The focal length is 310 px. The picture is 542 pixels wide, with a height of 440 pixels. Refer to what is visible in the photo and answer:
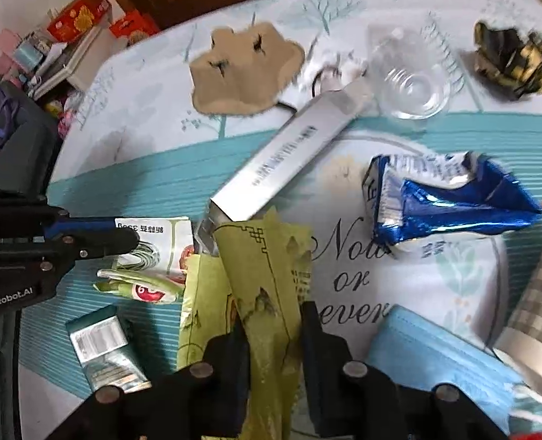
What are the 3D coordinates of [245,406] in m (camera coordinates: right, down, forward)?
(-0.007, 0.052, 0.074)

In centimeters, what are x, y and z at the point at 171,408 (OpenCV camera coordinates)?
(-2.4, 4.5, 6.1)

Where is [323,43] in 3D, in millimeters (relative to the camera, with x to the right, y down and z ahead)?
(47, -159, 242)

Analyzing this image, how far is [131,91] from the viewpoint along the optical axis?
31.7 cm

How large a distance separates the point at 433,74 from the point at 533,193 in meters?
0.116

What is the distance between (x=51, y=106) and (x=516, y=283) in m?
2.134

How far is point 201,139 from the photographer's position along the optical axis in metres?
0.241

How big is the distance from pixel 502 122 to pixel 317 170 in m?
0.140

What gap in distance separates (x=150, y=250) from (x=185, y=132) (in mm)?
114

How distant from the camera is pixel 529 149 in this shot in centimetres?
14.9

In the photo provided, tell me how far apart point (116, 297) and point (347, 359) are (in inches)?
7.53

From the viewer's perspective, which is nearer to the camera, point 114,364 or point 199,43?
point 114,364

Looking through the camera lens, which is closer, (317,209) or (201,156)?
(317,209)

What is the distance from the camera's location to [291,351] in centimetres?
10.4

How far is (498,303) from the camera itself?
129 mm

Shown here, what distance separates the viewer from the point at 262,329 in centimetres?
10.1

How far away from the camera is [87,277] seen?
0.754 feet

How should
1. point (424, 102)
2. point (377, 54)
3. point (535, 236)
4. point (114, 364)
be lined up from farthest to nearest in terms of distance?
point (377, 54) > point (424, 102) > point (114, 364) > point (535, 236)

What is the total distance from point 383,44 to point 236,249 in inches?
8.84

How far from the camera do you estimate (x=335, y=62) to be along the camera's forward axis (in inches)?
8.99

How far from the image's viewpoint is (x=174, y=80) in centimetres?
29.3

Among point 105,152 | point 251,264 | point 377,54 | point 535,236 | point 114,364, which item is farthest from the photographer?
point 105,152

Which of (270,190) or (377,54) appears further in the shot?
(377,54)
